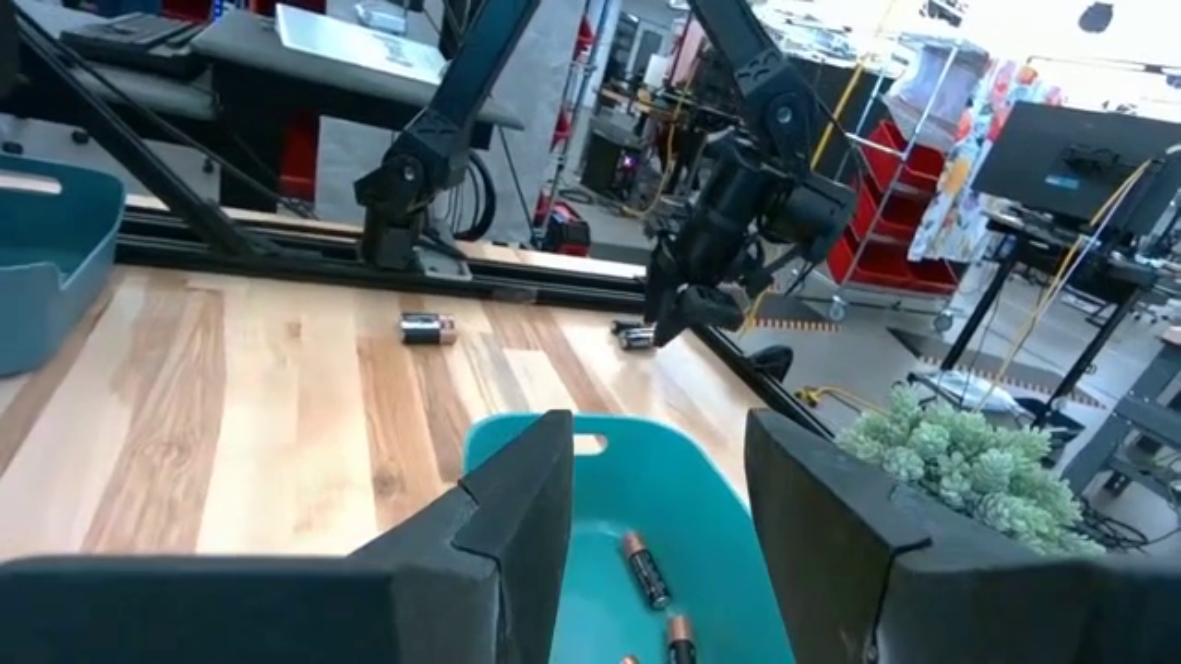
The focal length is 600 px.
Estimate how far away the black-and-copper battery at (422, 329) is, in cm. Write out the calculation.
Physical size: about 4.8 cm
Opposite edges: (401, 329), (454, 329)
Apparent size = 454 - 401 = 53 px
Distance from the camera = focal length * physical size / apparent size = 600 * 4.8 / 53 = 54.3 cm
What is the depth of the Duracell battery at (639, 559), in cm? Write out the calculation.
Physical size: about 5.0 cm
Opposite edges: (626, 533), (663, 608)
Apparent size = sqrt((663 - 626)^2 + (608 - 533)^2) = 84 px
Distance from the camera = focal length * physical size / apparent size = 600 * 5.0 / 84 = 35.7 cm
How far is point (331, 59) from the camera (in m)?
0.914
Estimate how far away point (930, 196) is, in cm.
359.6
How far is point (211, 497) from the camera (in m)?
0.328
